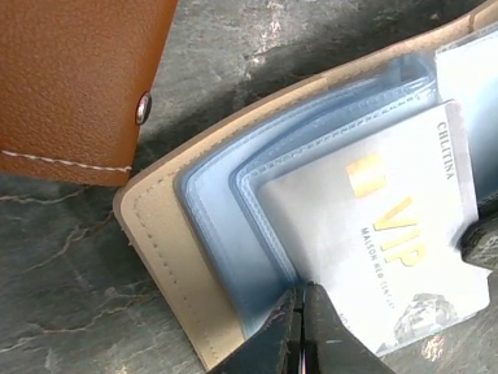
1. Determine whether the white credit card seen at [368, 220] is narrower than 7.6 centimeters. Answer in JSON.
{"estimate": true}
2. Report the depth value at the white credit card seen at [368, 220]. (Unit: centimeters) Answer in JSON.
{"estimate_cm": 13.9}
